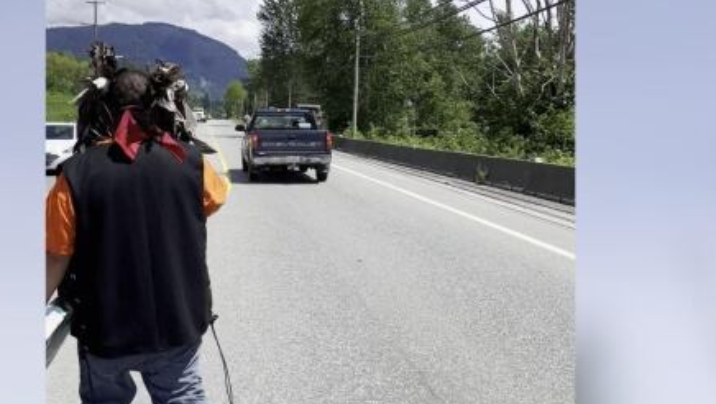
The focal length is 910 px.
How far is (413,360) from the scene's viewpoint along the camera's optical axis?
5241mm

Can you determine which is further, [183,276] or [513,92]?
[513,92]

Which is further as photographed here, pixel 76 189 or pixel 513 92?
pixel 513 92

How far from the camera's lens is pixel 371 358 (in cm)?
526

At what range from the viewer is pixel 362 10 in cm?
4573

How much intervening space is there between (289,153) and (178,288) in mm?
18168

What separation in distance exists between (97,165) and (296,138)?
1830cm

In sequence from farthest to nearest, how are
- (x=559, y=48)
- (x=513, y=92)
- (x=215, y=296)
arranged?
(x=513, y=92), (x=559, y=48), (x=215, y=296)

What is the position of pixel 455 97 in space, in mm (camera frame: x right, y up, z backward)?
(5322, 5694, -49782)

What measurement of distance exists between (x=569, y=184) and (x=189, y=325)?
503 inches

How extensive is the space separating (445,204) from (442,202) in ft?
0.98

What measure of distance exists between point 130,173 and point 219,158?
2596 cm

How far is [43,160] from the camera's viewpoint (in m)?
1.94

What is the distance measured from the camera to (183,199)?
2.41 meters

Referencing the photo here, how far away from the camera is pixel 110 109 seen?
2.34 m

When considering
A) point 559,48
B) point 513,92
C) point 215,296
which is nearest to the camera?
point 215,296

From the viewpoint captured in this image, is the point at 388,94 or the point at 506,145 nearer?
the point at 506,145

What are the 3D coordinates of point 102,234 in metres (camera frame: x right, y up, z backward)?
(-0.66, -0.08, -2.33)

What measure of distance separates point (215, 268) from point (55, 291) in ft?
20.7

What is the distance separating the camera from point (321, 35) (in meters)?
49.9

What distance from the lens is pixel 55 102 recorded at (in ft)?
8.59

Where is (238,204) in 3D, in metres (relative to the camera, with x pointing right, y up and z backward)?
(-2.04, -0.04, -15.48)

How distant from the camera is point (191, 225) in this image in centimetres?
244
